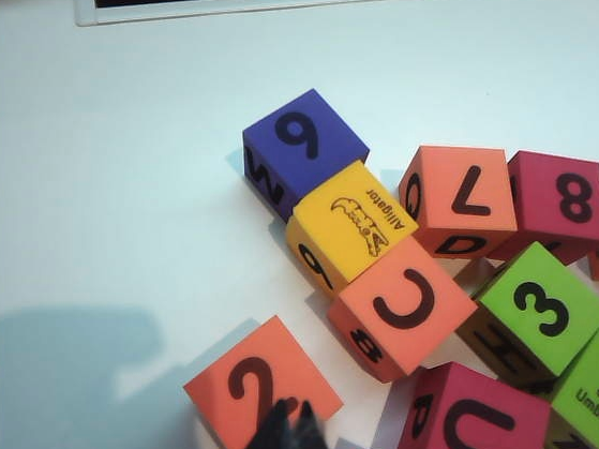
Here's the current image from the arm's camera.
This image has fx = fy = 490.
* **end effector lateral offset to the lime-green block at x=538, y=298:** right: 4.3in
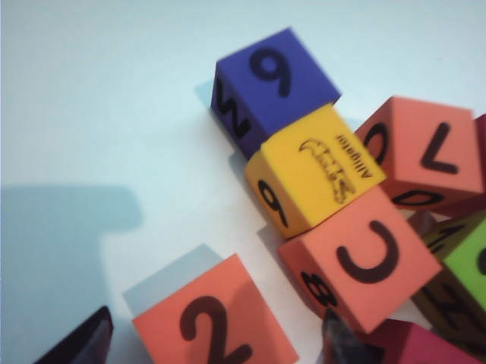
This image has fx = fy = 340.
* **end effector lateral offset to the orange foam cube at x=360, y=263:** right: 2.4in
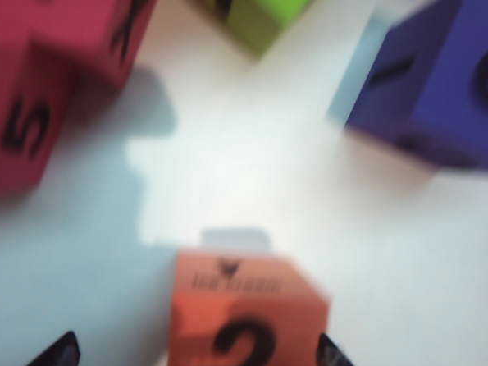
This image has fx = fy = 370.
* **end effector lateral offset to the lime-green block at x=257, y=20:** right: 0.7in
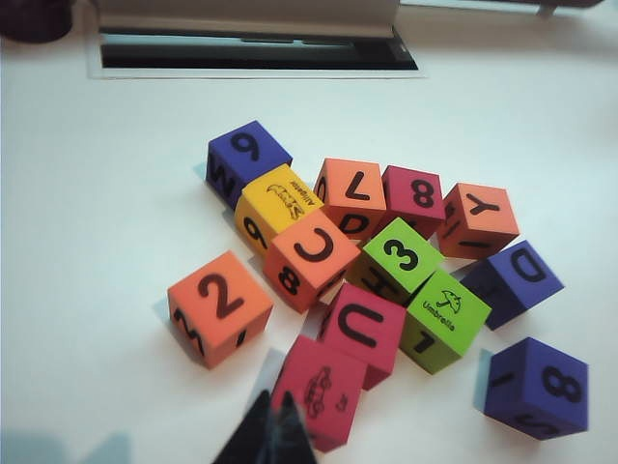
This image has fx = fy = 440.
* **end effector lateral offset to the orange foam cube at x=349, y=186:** right: 1.3in
